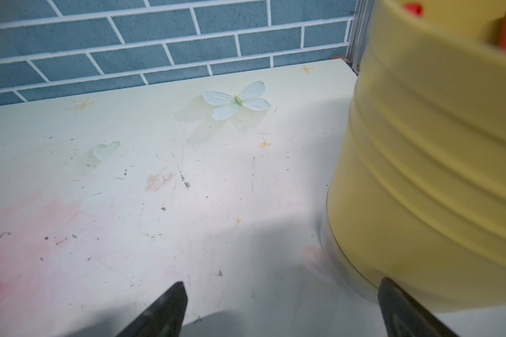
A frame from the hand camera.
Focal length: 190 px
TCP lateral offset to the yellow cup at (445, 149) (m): 0.040 to the right
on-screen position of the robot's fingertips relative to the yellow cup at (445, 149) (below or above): below
